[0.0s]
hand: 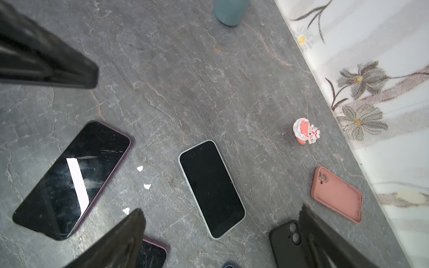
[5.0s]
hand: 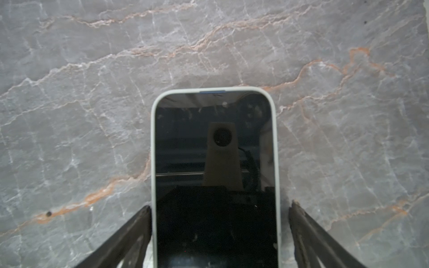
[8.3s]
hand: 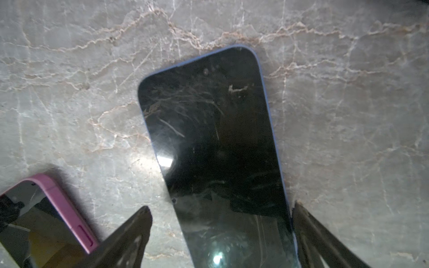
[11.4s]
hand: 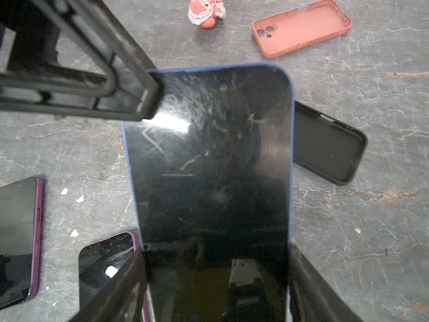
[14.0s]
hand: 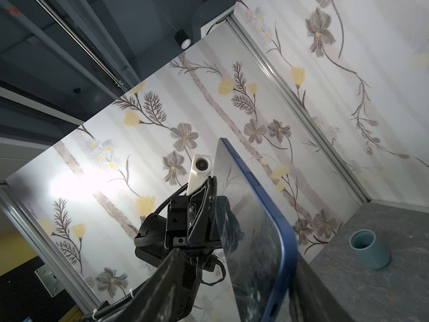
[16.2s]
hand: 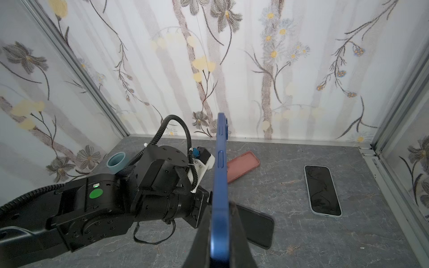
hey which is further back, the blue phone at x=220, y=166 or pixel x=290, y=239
pixel x=290, y=239

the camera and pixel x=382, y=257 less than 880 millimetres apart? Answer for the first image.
yes

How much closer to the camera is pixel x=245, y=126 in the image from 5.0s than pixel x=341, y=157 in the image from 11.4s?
133 millimetres

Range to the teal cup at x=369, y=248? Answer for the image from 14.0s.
474 millimetres

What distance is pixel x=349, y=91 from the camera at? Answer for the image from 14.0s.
529 millimetres

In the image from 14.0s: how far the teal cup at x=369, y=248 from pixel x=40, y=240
1022 millimetres

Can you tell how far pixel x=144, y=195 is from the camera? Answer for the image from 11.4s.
82 millimetres

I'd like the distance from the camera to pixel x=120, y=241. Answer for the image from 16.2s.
460 millimetres

